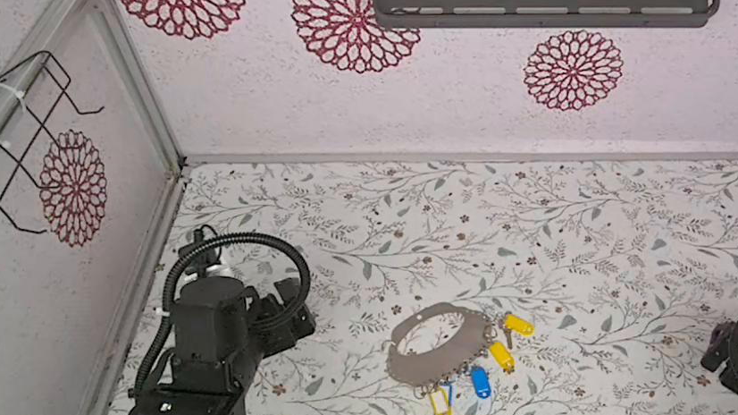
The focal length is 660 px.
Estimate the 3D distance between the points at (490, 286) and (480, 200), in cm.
18.3
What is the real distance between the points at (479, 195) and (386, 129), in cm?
22.1
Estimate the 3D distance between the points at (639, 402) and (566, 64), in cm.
56.7
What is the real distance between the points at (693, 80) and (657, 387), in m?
0.549
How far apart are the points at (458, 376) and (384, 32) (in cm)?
56.0
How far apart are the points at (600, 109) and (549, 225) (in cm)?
24.8
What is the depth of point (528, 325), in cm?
101.5
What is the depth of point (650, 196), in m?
1.185
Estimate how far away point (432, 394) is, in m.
0.938
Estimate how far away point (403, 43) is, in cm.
110.2
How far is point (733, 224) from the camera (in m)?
1.144
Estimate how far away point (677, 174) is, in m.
1.225
